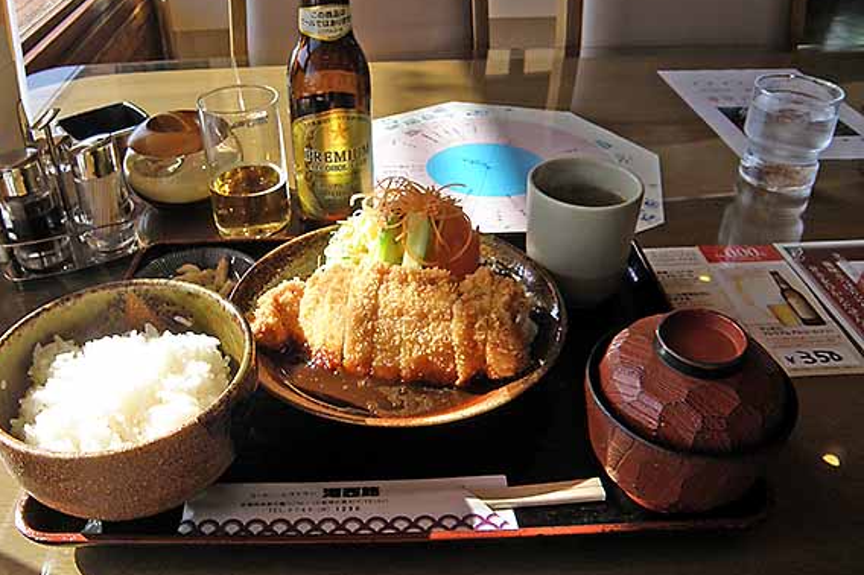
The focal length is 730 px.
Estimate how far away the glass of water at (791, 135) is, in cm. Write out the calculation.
Edge pixels: (804, 74), (771, 193)
Real size: about 10.8 cm
Size in the image = sqrt((804 - 771)^2 + (193 - 74)^2) = 123 px
Depth = focal length * real size / size in the image = 730 * 10.8 / 123 = 64.1 cm
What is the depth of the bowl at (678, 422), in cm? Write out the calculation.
Edge pixels: (585, 406), (799, 406)
Real size: about 10.5 cm
Size in the image = 799 - 585 = 214 px
Depth = focal length * real size / size in the image = 730 * 10.5 / 214 = 35.8 cm
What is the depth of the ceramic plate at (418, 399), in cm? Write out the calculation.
Edge pixels: (230, 300), (566, 319)
Real size: about 21.0 cm
Size in the image = sqrt((566 - 230)^2 + (319 - 300)^2) = 337 px
Depth = focal length * real size / size in the image = 730 * 21.0 / 337 = 45.5 cm
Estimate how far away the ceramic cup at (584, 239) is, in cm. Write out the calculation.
Edge pixels: (584, 156), (584, 304)
Real size: about 10.1 cm
Size in the image = 304 - 156 = 148 px
Depth = focal length * real size / size in the image = 730 * 10.1 / 148 = 49.8 cm
